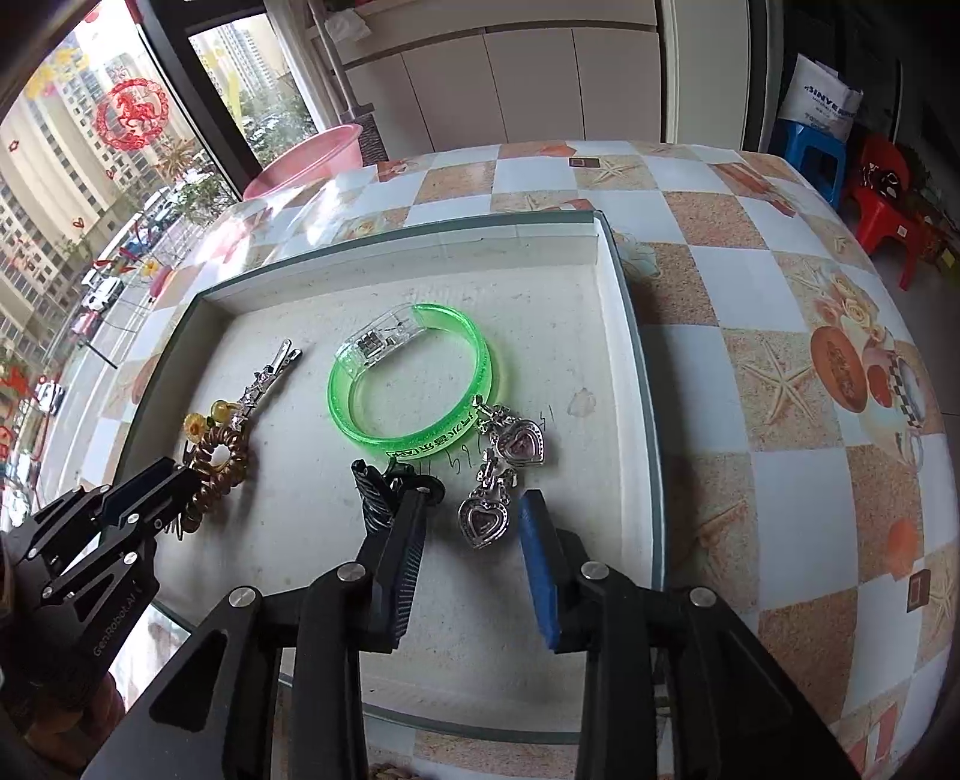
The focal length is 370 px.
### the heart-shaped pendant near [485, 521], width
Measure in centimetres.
Around 1.8 cm, I'd say.

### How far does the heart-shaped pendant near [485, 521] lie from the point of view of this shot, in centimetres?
12.8 cm or so.

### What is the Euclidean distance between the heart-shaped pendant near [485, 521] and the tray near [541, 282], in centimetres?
About 12.3 cm apart.

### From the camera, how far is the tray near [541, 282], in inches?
Somewhere near 7.2 in.

